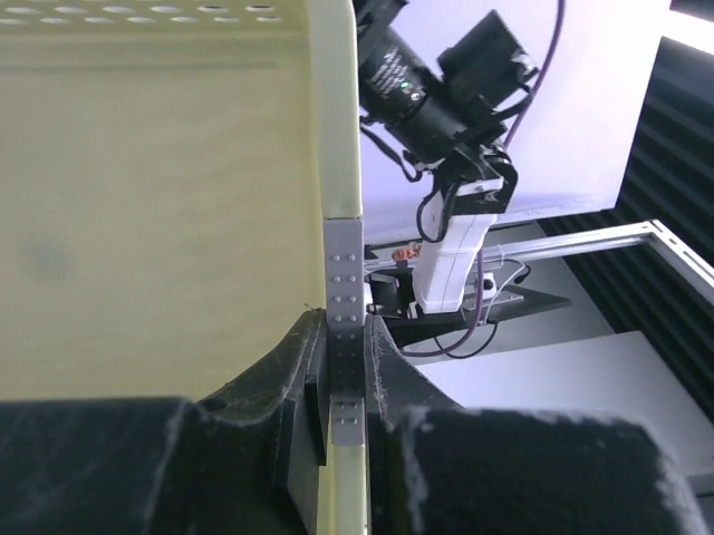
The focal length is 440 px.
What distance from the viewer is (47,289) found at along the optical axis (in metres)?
0.203

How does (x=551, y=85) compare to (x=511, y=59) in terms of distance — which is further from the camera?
(x=551, y=85)

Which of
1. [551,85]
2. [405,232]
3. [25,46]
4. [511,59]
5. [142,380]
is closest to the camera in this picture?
[25,46]

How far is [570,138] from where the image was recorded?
0.893 metres

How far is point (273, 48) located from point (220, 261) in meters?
0.092

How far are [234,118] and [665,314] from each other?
10.030 ft

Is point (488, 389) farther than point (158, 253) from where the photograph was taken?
Yes

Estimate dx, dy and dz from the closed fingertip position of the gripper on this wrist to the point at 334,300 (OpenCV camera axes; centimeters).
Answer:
(-0.3, -0.8, -2.7)

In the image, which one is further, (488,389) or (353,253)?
(488,389)

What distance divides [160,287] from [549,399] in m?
2.774

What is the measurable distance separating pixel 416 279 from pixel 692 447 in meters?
2.530

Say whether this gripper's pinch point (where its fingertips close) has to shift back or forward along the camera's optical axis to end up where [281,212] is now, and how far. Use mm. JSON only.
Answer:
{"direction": "forward", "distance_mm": 42}

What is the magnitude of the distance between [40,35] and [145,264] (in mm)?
97

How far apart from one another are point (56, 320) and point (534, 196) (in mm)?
941

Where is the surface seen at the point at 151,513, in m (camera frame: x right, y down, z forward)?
(-0.014, 0.016, 0.029)

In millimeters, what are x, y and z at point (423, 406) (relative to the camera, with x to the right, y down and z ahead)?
(10, 22, 73)

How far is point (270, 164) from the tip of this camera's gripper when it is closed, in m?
0.080

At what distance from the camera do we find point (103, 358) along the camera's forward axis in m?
0.208

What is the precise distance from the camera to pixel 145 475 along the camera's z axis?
0.030 m

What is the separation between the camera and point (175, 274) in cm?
19.8

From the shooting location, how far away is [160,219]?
19.2 cm

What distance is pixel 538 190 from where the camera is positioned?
0.953 m

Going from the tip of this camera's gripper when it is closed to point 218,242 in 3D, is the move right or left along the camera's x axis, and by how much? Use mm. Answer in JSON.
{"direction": "left", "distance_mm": 59}

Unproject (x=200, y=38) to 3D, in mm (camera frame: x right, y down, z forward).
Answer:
(-63, -91, 168)

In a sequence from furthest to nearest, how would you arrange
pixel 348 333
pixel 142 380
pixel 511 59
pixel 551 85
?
1. pixel 551 85
2. pixel 511 59
3. pixel 142 380
4. pixel 348 333

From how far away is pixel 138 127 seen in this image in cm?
18.0

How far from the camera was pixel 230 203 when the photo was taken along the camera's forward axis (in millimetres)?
190
